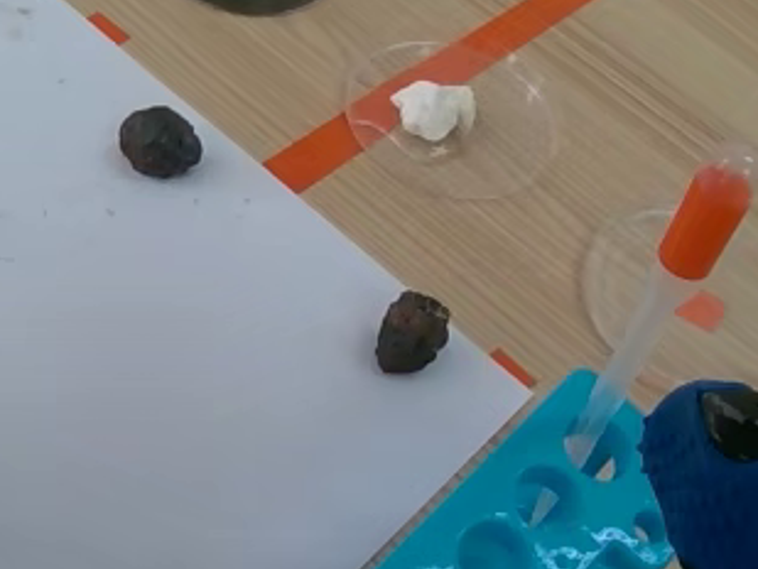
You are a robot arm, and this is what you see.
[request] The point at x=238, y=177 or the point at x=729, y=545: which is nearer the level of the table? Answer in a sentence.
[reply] The point at x=238, y=177 is lower.
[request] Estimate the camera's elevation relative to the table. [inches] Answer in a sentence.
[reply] The camera is at 10.9 in.
